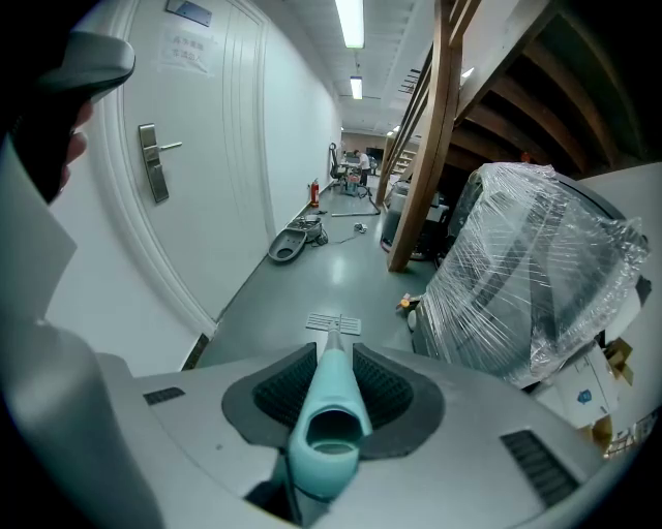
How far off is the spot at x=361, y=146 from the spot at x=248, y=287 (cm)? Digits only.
483
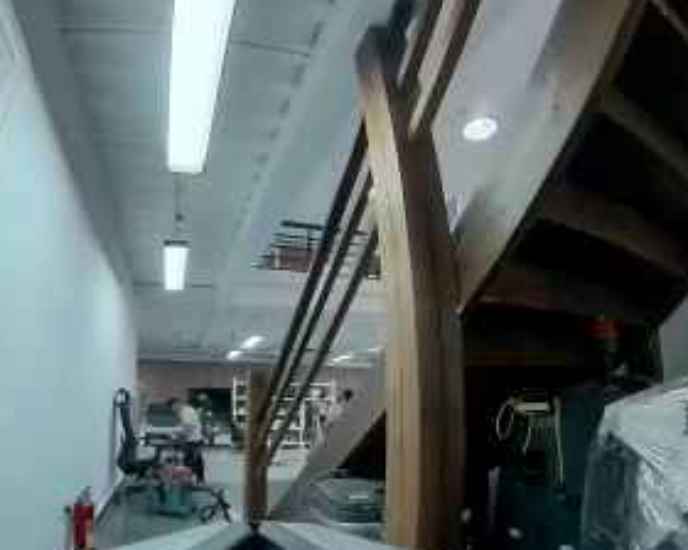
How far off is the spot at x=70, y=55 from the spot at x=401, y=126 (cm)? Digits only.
181
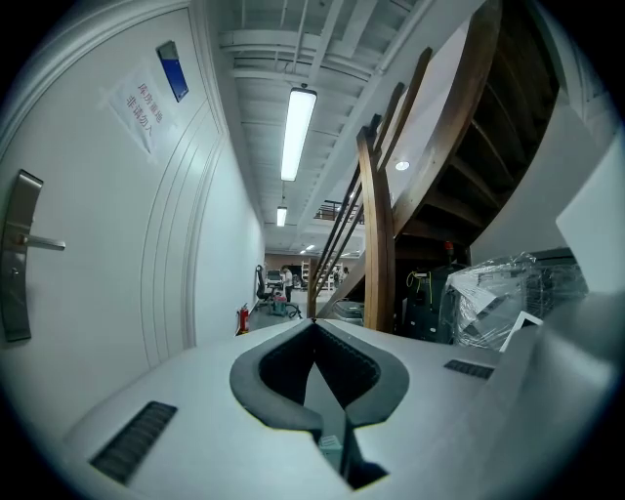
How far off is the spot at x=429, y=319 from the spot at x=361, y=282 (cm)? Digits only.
83
